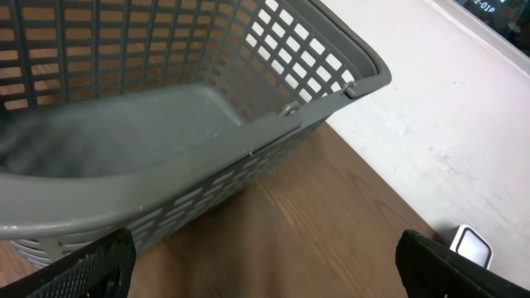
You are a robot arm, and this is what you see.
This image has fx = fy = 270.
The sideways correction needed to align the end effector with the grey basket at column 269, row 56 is 0.3cm right.
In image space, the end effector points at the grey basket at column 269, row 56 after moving up.
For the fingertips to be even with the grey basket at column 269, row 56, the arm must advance 40.1cm.
